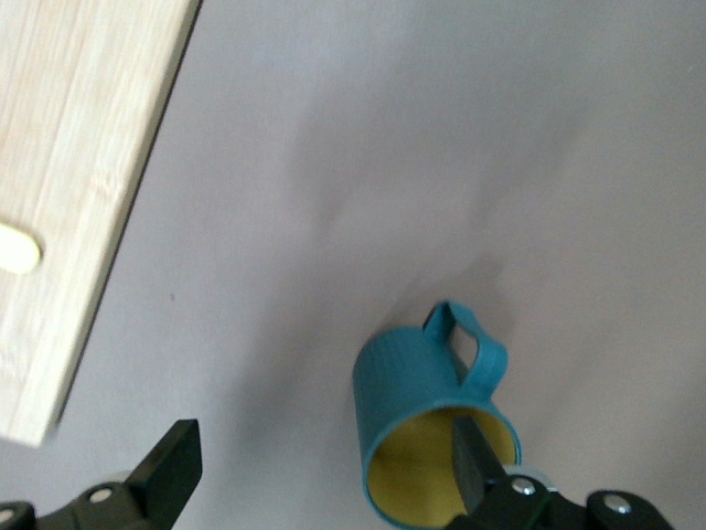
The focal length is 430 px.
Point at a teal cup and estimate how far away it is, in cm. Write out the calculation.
Location: (413, 383)
Endpoints: (358, 426), (495, 407)
Apparent span = sqrt((495 - 358)^2 + (426 - 407)^2) = 138 px
True span: about 7.5 cm
Distance = focal length * true span / apparent span = 430 * 7.5 / 138 = 23.4 cm
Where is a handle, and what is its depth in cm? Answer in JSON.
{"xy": [489, 367], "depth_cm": 21.1}
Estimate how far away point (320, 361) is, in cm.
29.1
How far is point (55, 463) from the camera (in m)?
0.30
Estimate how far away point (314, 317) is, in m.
0.28
